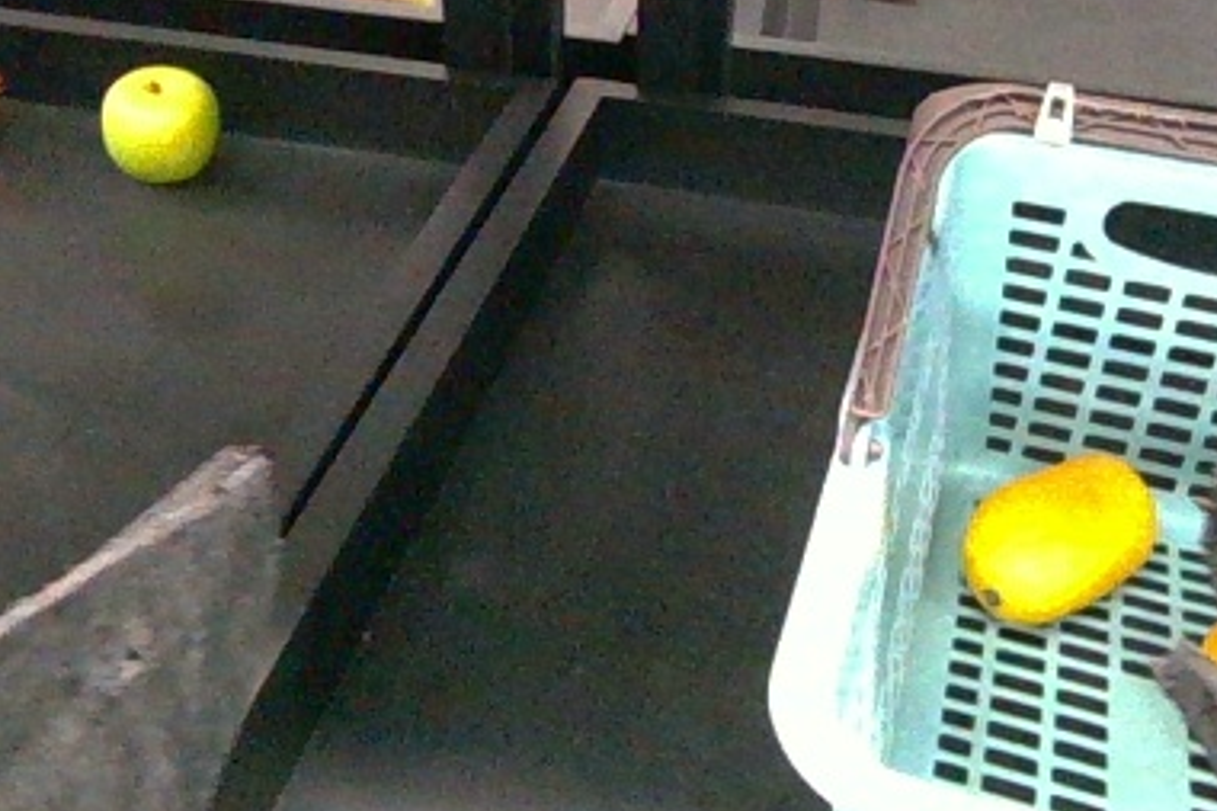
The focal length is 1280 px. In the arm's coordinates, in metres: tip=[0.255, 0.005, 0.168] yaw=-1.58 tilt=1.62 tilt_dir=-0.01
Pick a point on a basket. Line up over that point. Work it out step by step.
Basket: at (827, 633)
Where the gripper would land: below the image
Error right in the image ≈ 0.058 m
Error up in the image ≈ 0.186 m
Image right, in the arm's axes = (cos(yaw), sin(yaw)) = (cos(-1.58), sin(-1.58)) = (-0.009, -1.000)
Image up, in the arm's axes = (-sin(yaw), cos(yaw)) = (1.000, -0.009)
Move = error right · image right + error up · image up = 0.058 · (-0.009, -1.000) + 0.186 · (1.000, -0.009) = (0.185, -0.060) m
Goal = tip + move = (0.255, 0.005) + (0.185, -0.060) = (0.440, -0.055) m
Distance to move = √(0.185² + (-0.060)²) = 0.194 m
Already lined up (within 0.02 m)? 0.194 ≥ 0.02, so no
